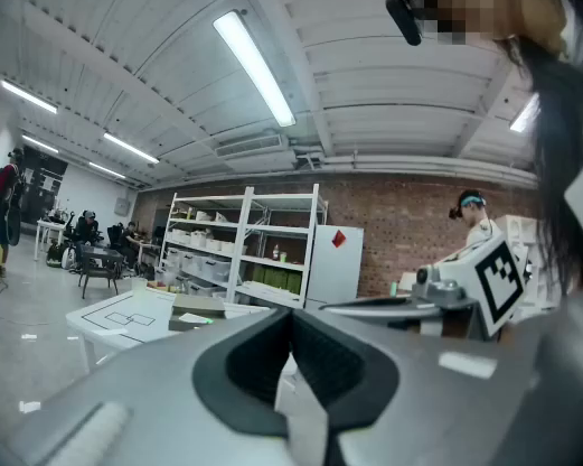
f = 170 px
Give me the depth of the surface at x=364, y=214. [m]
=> about 2.38 m
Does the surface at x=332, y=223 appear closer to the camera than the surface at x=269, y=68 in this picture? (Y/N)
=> N
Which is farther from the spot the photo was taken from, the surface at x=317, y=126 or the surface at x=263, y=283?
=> the surface at x=263, y=283
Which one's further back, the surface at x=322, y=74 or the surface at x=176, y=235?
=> the surface at x=176, y=235
